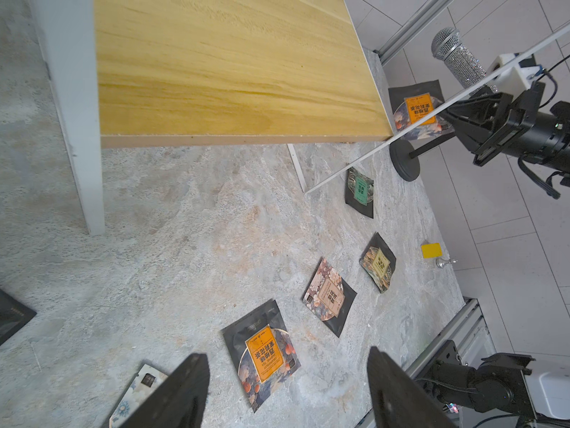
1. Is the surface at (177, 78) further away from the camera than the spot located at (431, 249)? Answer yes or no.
No.
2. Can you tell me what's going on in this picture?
Several small packets lie scattered on a mottled grey surface beside a wooden board on a white frame, with a silver microphone on a stand and black robot arms at the right.
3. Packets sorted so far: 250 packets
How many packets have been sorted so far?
250 packets
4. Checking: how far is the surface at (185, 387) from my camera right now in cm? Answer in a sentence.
The surface at (185, 387) sits about 7.2 centimetres away.
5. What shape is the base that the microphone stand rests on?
The base of the stand is round, like a flat disc.
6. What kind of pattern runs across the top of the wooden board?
Streaky wood grain
